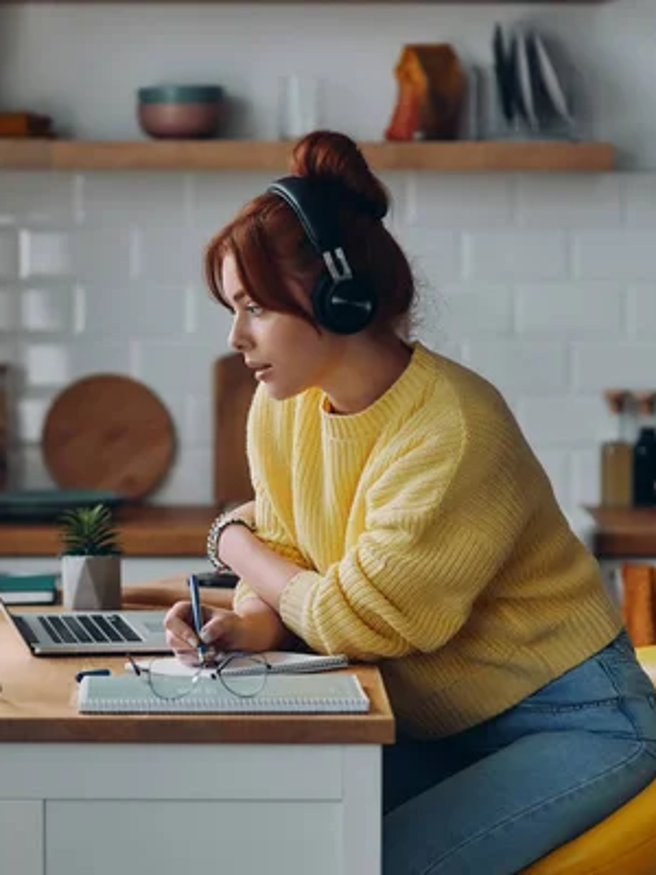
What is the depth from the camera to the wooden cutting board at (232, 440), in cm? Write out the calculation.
Edge pixels: (233, 353), (233, 505)
Physical size across the line of sight ≈ 37.1 cm
Apparent size = 505 − 353 = 152 px
Focal length ≈ 1930 px
Distance = focal length × physical size / apparent size = 1930 × 37.1 / 152 = 471.1 cm
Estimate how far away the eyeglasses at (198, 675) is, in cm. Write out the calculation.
Edge pixels: (132, 672), (273, 672)
Physical size across the line of sight ≈ 17.9 cm
Apparent size = 273 − 132 = 141 px
Distance = focal length × physical size / apparent size = 1930 × 17.9 / 141 = 245.0 cm
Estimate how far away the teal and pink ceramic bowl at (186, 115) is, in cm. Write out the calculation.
Edge pixels: (137, 110), (225, 110)
Physical size across the line of sight ≈ 20.5 cm
Apparent size = 225 − 137 = 88 px
Distance = focal length × physical size / apparent size = 1930 × 20.5 / 88 = 449.6 cm
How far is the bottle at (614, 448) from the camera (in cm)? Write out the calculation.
Edge pixels: (616, 388), (616, 508)
Physical size across the line of sight ≈ 28.8 cm
Apparent size = 508 − 388 = 120 px
Distance = focal length × physical size / apparent size = 1930 × 28.8 / 120 = 463.2 cm
